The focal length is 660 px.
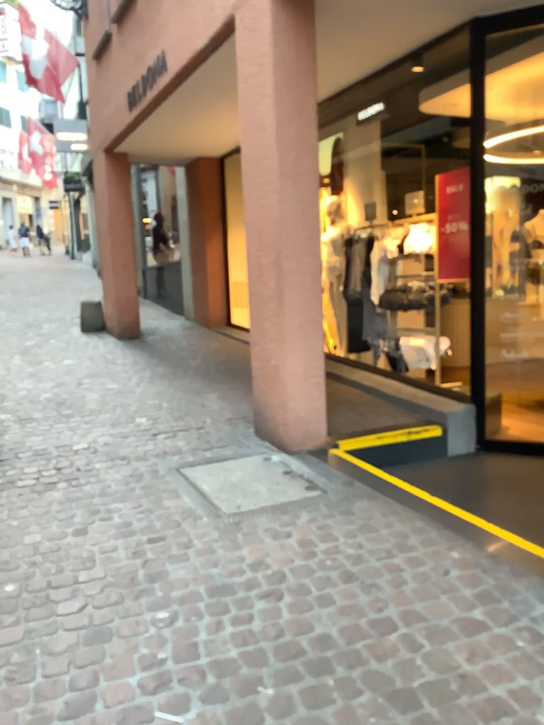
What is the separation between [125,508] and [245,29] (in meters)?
2.86

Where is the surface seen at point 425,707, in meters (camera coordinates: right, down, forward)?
(0.41, 0.93, 1.77)

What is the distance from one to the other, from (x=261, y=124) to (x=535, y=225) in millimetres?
1861

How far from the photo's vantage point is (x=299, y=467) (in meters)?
3.72

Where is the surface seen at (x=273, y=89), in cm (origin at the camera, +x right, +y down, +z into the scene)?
(1, -154, 373)

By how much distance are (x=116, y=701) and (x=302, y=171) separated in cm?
287

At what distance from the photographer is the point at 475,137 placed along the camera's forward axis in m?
4.35

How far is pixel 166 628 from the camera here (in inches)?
85.5

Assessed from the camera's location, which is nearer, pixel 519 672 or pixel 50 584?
pixel 519 672

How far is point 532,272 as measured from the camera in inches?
169

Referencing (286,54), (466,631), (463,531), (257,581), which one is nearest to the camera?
(466,631)

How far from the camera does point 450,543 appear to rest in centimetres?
268

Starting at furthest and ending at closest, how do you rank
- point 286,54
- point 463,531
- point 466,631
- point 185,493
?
point 286,54
point 185,493
point 463,531
point 466,631

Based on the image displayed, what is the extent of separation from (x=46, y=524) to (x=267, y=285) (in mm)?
1759

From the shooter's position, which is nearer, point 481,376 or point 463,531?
point 463,531

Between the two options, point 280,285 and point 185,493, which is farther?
point 280,285

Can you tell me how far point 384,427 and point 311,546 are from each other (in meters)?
1.95

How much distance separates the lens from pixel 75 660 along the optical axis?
202 cm

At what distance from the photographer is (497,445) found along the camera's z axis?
4.56 meters

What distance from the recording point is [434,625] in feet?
6.96

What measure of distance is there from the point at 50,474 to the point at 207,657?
76.8 inches

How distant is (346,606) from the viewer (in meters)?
2.26

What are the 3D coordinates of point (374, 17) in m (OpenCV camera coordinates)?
(0.63, -2.13, 4.08)
